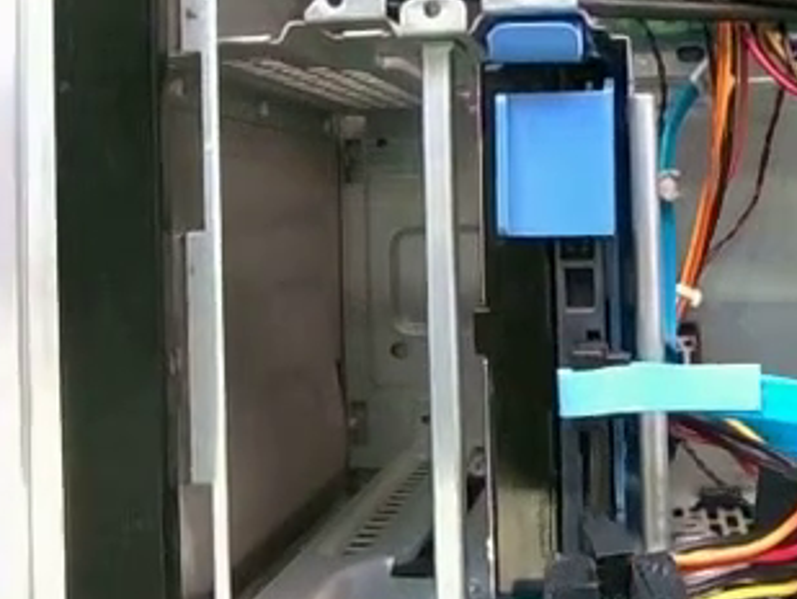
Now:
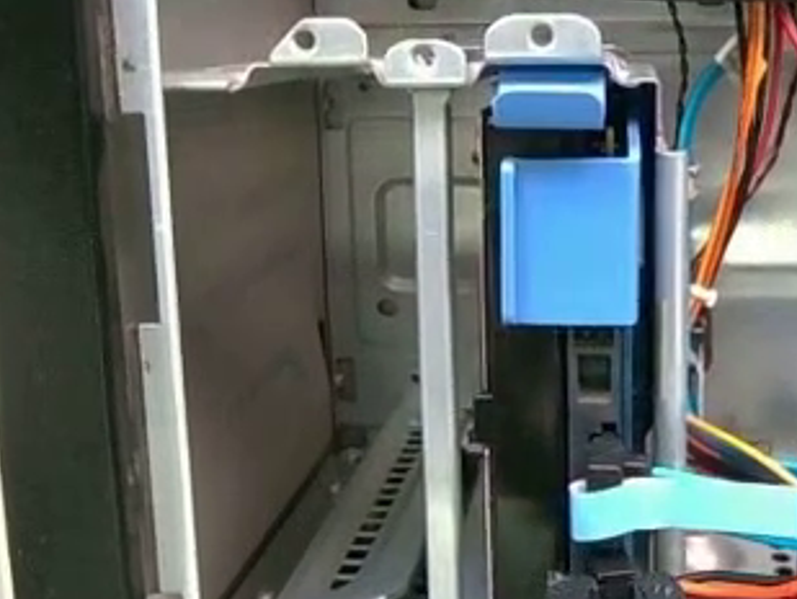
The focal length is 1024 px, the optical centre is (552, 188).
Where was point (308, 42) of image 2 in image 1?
[336, 1]
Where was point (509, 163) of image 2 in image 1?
[502, 97]
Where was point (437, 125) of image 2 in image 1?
[443, 79]
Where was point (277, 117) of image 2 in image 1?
[305, 150]
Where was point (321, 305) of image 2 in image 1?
[338, 343]
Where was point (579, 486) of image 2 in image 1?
[565, 371]
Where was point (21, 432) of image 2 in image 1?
[81, 323]
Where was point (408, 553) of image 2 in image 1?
[416, 528]
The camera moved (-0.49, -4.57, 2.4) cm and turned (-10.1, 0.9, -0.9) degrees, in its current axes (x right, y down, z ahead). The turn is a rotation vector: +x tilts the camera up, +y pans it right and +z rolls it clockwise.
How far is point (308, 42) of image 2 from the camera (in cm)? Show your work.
In image 1: (336, 1)
Lens distortion: small
Without the rotation = (336, 1) rotated by (10.1, -0.9, 0.9) degrees = (312, -199)
Parallax in y = -199 − 42 = -241 px
Pixels from centre = -199 − 188 = -387 px
Depth = (focal length × move down − pixels from centre × move ahead) / parallax = (1024 × (-4.57) − (-387) × 2.4) / (-241) = (-4679.68 − (-928.8)) / (-241) = -3750.88 / (-241) = 15.6 cm
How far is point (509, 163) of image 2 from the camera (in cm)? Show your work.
In image 1: (502, 97)
Lens distortion: small
Without the rotation = (502, 97) rotated by (10.1, -0.9, 0.9) degrees = (487, -91)
Parallax in y = -91 − 163 = -254 px
Pixels from centre = -91 − 188 = -279 px
Depth = (focal length × move down − pixels from centre × move ahead) / parallax = (1024 × (-4.57) − (-279) × 2.4) / (-254) = (-4679.68 − (-669.6)) / (-254) = -4010.08 / (-254) = 15.8 cm
